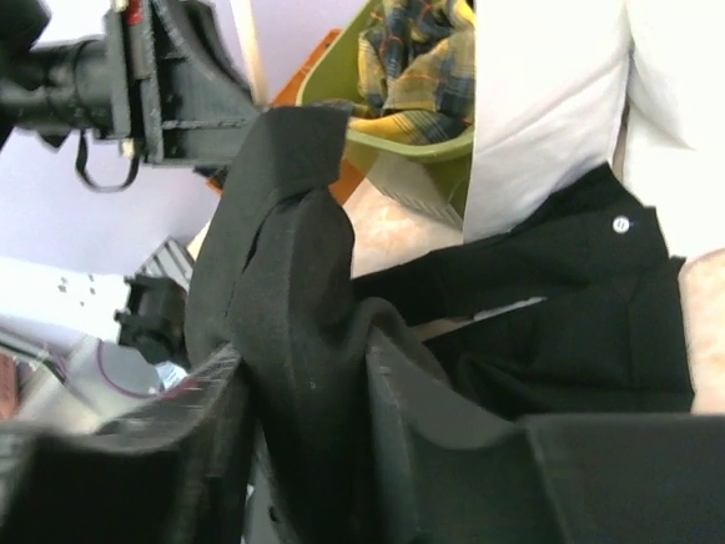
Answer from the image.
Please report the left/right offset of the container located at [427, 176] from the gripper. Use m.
0.089 m right
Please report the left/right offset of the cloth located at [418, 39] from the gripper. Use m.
0.102 m right
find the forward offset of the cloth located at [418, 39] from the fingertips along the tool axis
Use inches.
16.5 in
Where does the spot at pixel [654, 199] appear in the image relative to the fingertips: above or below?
above
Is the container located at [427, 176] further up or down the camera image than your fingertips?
up
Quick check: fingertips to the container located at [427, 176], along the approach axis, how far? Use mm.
236 mm
